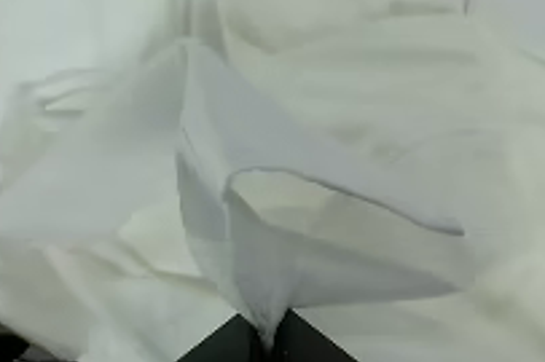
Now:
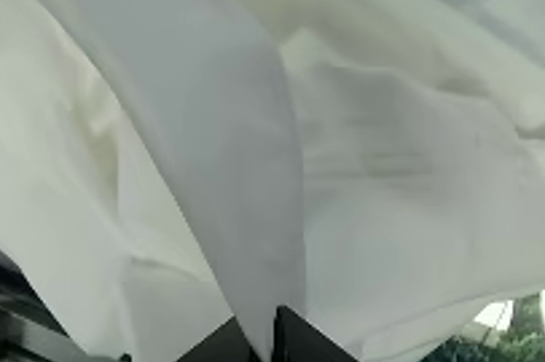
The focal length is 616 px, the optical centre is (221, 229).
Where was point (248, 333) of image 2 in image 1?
on the gripper
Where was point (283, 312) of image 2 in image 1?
on the gripper
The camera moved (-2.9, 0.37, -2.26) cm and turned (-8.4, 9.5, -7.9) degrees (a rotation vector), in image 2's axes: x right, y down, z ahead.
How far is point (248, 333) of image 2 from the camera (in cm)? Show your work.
Same point in image 1: it moves with the camera, so can't triangulate
Depth: about 14.3 cm
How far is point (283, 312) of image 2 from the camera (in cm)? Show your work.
Same point in image 1: it moves with the camera, so can't triangulate
Depth: about 15.7 cm
